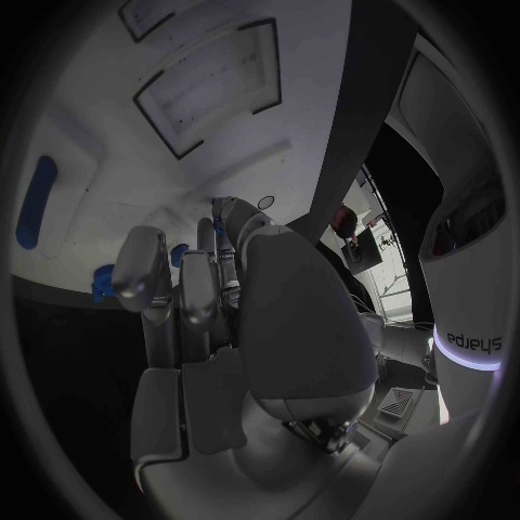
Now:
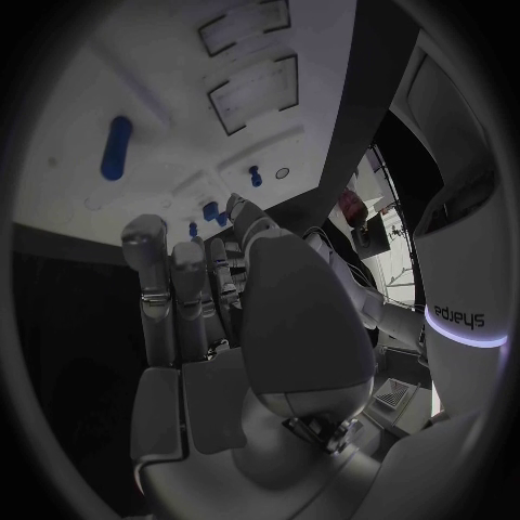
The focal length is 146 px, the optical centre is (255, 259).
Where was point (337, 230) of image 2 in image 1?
[329, 250]
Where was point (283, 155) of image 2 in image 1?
[265, 180]
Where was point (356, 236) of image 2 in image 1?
[348, 253]
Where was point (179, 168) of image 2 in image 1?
[130, 208]
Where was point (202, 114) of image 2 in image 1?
[144, 133]
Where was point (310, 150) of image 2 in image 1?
[299, 170]
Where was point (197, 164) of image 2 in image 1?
[152, 201]
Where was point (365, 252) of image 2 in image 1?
[357, 268]
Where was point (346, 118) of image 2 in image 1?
[342, 128]
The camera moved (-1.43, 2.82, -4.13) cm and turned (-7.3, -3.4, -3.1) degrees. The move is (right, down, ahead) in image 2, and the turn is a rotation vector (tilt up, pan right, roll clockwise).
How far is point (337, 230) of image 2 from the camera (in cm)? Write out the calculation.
Same point in image 1: (329, 250)
Lens distortion: too large to triangulate
Depth ≈ 126.1 cm
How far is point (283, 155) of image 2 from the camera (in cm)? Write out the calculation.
Same point in image 1: (265, 180)
Lens distortion: too large to triangulate
Depth ≈ 17.0 cm
